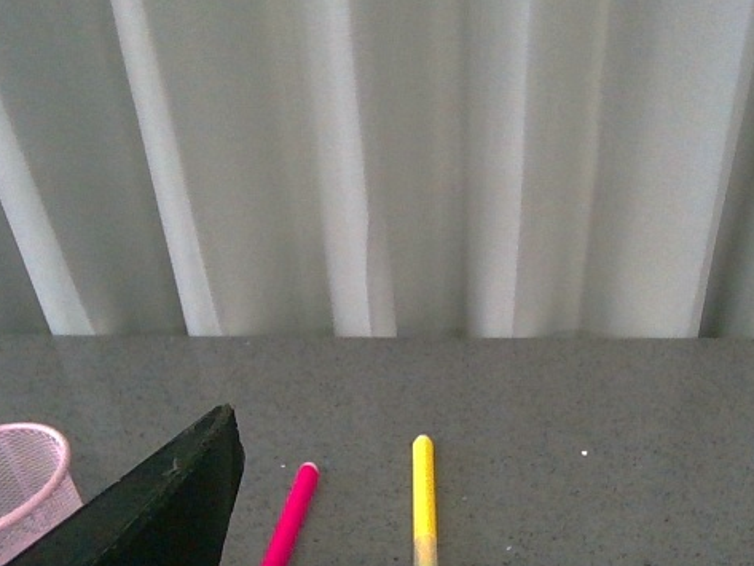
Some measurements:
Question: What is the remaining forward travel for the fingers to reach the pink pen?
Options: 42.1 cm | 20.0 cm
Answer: 20.0 cm

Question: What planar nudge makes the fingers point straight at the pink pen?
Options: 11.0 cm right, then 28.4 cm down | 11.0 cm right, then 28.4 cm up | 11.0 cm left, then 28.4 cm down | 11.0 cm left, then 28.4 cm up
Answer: 11.0 cm left, then 28.4 cm down

